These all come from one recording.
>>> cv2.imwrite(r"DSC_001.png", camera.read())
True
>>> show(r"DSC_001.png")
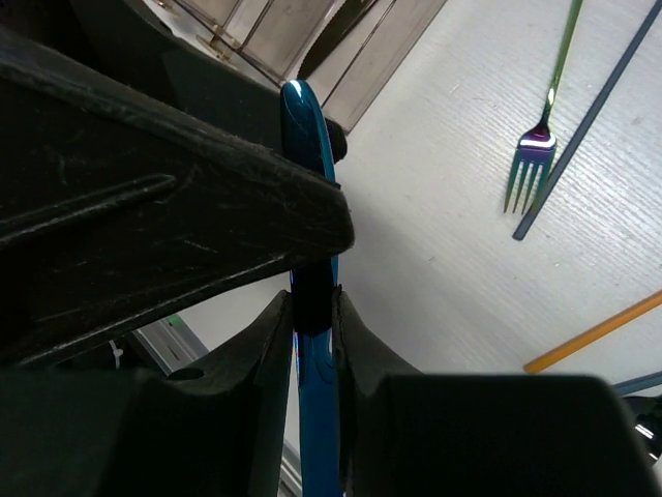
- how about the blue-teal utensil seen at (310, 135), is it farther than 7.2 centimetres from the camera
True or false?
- True
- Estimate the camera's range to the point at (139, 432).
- 3.3 centimetres
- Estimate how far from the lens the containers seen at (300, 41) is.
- 33.0 centimetres
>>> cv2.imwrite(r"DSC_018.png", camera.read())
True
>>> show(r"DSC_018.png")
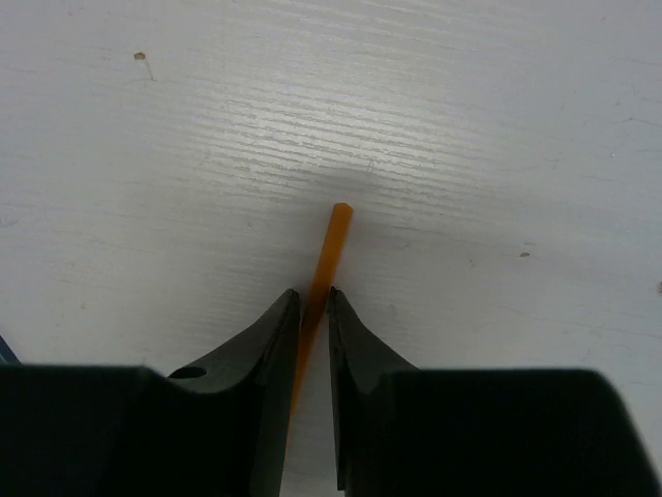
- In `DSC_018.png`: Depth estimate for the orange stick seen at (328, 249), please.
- 14.7 centimetres
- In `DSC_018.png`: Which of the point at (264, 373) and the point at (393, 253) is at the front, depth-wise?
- The point at (264, 373)
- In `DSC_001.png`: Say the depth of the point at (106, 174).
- 7.4 centimetres
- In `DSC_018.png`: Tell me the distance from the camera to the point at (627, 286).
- 15.0 centimetres
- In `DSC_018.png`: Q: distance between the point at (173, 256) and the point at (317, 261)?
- 5.3 centimetres
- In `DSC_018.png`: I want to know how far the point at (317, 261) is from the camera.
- 14.9 centimetres
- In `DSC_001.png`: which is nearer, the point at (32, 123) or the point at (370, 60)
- The point at (32, 123)
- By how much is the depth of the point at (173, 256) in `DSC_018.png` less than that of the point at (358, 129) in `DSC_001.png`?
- 16.7 centimetres
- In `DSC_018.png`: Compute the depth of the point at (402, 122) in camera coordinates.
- 14.1 centimetres
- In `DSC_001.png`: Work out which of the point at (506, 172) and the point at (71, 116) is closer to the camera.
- The point at (71, 116)
